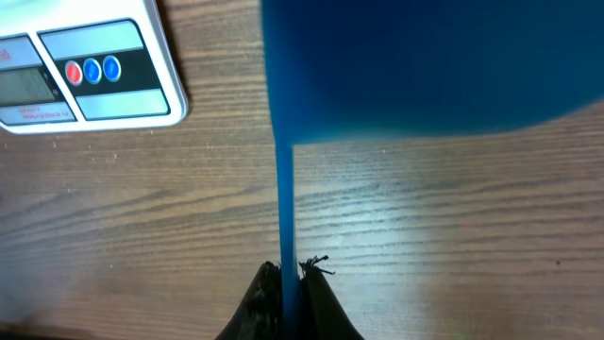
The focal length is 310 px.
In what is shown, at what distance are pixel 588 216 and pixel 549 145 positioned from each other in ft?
0.173

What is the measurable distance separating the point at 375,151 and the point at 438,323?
152 millimetres

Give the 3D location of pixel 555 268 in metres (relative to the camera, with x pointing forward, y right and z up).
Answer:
(0.195, 0.164, -0.064)

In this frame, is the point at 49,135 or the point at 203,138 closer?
the point at 203,138

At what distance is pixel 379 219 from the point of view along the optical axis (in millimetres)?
207

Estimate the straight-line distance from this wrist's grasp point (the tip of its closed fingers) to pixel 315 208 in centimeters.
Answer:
11.9

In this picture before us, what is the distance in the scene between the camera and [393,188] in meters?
0.195

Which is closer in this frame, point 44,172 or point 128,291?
point 44,172

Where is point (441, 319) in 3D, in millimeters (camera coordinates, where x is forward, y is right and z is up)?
(234, 109, -116)

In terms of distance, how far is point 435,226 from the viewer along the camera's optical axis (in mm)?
200

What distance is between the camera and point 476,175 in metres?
0.179

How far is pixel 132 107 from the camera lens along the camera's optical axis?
0.623 ft

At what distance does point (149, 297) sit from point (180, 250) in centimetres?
8.3

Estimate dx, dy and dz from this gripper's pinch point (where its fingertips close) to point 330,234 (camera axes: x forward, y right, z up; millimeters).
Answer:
(126, 23, -13)

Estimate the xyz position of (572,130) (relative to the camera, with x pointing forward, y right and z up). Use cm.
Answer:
(15.9, 14.3, 2.0)

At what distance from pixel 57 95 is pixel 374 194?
0.215 meters

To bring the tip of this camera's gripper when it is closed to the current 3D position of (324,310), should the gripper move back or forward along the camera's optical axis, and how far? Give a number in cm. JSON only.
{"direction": "back", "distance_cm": 3.0}

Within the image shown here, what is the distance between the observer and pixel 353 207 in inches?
8.14

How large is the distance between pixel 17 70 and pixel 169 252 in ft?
0.547

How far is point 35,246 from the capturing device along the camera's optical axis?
0.303m

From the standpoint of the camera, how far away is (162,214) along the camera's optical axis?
0.247 m

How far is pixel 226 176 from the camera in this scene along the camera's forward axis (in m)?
0.217

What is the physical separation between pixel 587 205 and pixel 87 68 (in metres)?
0.302

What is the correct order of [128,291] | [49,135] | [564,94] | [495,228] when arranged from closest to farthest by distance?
[564,94], [495,228], [49,135], [128,291]

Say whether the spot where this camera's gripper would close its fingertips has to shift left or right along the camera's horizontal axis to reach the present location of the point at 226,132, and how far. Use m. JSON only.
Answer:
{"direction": "left", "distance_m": 0.048}

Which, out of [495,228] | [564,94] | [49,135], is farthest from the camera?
[49,135]

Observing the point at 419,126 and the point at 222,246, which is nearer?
the point at 419,126
